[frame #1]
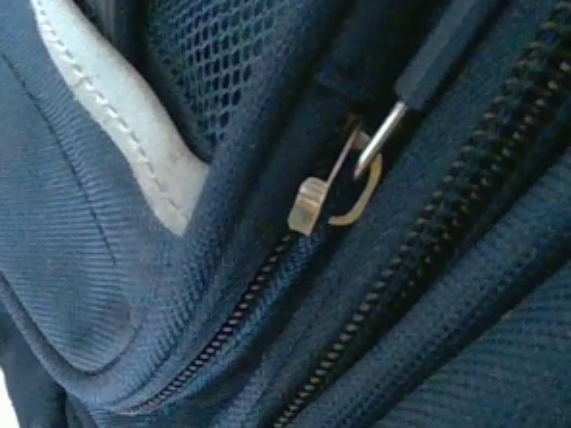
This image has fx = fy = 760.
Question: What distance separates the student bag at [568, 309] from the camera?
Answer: 6.8 centimeters.

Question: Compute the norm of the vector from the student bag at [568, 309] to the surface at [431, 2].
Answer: 3.5 centimeters.

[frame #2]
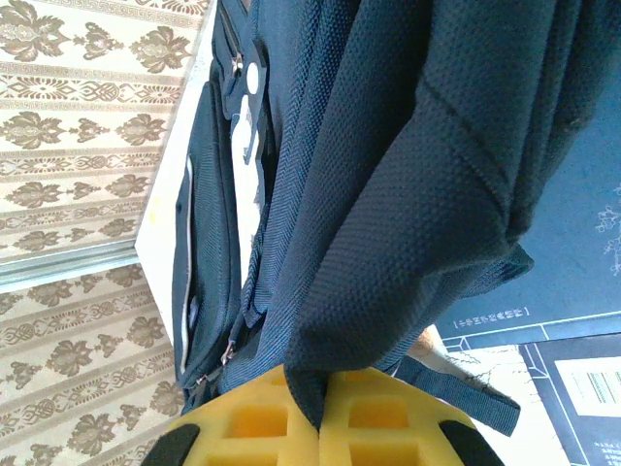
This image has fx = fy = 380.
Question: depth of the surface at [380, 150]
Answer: 7.7 centimeters.

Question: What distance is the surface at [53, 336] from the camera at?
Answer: 69.2 centimeters.

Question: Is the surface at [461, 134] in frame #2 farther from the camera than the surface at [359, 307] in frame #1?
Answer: No.

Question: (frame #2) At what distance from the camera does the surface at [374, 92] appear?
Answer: 7.3 centimeters.

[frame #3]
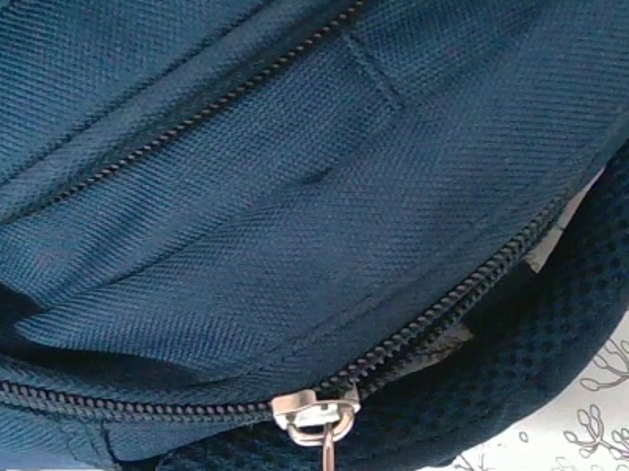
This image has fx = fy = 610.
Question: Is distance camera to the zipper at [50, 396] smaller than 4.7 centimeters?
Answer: No.

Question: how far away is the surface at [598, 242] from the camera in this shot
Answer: 15.1 centimeters.

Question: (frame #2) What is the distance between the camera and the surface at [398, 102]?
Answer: 7.3 centimeters.

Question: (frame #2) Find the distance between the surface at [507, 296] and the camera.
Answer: 21.5 centimeters.

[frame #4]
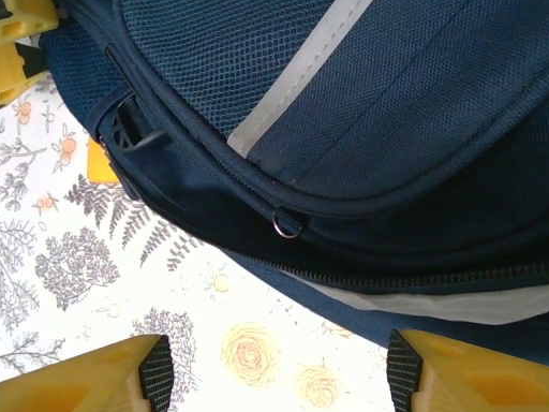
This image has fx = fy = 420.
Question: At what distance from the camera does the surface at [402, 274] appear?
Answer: 12.8 centimeters.

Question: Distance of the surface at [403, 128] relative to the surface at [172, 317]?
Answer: 19.1 centimeters.

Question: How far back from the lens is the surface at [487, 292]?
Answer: 11.4 centimeters.

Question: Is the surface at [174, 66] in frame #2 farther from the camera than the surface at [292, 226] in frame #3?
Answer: Yes.

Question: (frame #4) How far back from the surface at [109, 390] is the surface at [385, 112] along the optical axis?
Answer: 5.3 centimeters.

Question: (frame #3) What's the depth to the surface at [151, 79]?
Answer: 7.6 centimeters.

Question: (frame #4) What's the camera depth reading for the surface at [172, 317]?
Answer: 25.6 centimeters.

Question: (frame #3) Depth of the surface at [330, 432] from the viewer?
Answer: 10.5 centimeters.

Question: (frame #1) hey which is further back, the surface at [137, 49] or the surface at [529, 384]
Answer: The surface at [137, 49].

